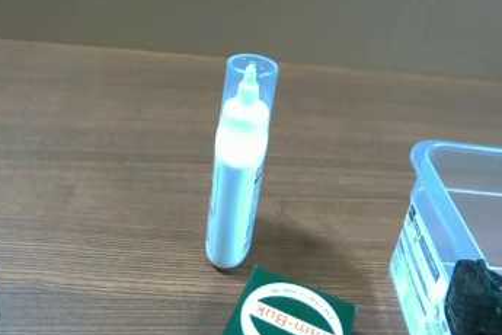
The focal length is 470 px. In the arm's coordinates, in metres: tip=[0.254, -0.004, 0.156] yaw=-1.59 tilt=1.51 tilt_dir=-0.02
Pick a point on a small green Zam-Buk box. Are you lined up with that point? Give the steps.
Small green Zam-Buk box: pixel (284, 326)
Going straight down, the gripper lands: below the picture
Error right in the picture ≈ 0.050 m
Error up in the picture ≈ 0.100 m
Picture right, in the arm's axes = (cos(yaw), sin(yaw)) = (cos(-1.59), sin(-1.59)) = (-0.019, -1.000)
Picture up, in the arm's axes = (-sin(yaw), cos(yaw)) = (1.000, -0.019)
Move = error right · picture right + error up · picture up = 0.050 · (-0.019, -1.000) + 0.100 · (1.000, -0.019) = (0.099, -0.052) m
New position = tip + move = (0.254, -0.004) + (0.099, -0.052) = (0.353, -0.056) m
Length of the move = √(0.099² + (-0.052)²) = 0.112 m
Lined up (within 0.02 m)? 0.112 ≥ 0.02, so no
